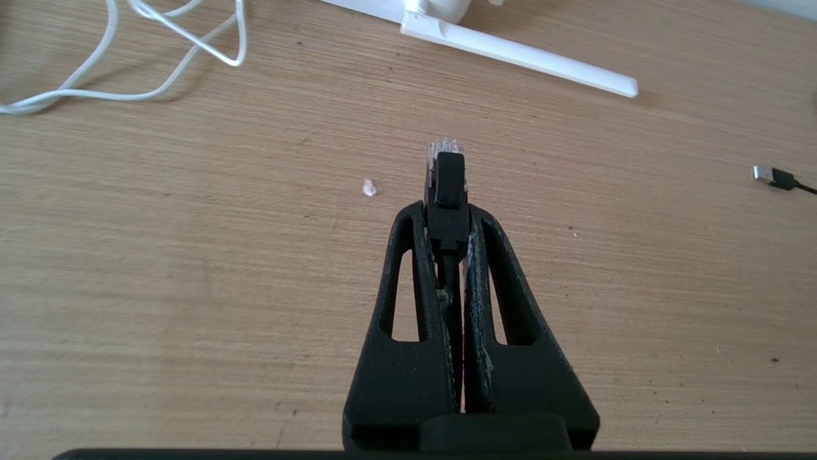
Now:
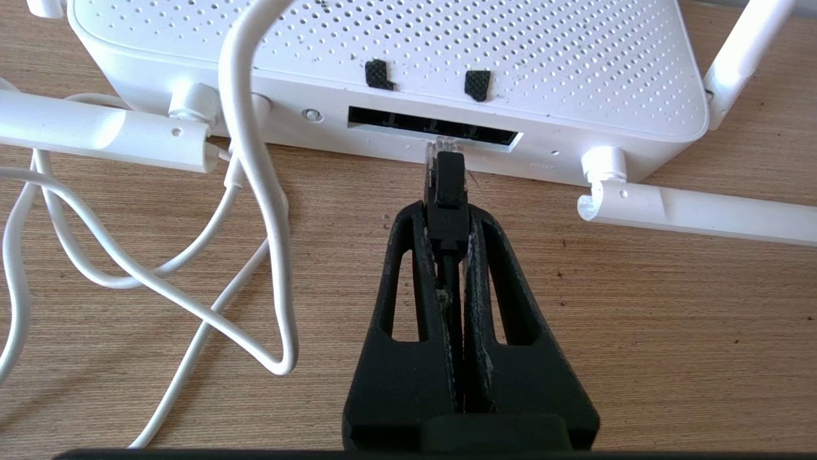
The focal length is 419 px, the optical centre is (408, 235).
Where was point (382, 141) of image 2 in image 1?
out of view
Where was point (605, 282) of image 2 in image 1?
[414, 74]
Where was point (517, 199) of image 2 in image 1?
[375, 27]
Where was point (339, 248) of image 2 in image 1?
[269, 32]
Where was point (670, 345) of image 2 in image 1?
[442, 108]
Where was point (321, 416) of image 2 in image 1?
[248, 101]
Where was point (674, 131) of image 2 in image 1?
out of view
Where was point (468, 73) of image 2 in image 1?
out of view
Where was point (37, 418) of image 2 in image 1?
[112, 77]
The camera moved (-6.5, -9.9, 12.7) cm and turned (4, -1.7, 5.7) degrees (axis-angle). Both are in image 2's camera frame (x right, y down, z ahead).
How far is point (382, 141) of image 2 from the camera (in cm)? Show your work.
Same point in image 1: out of view, so can't triangulate
Estimated depth ≈ 13.6 cm
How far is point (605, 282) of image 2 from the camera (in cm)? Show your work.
Same point in image 1: (414, 74)
Lens distortion: small
Without the rotation = (414, 74) rotated by (-4, 1.7, -5.7) degrees = (412, 106)
Shift in x = 412 - 605 = -193 px
Pixels from centre = 412 - 408 = 4 px
Depth = (focal length · move right - pixels from centre · move ahead) / shift = (419 · (-6.5) - 4 · 12.7) / (-193) = (-2723.5 - 50.8) / (-193) = -2774.3 / (-193) = 14.4 cm
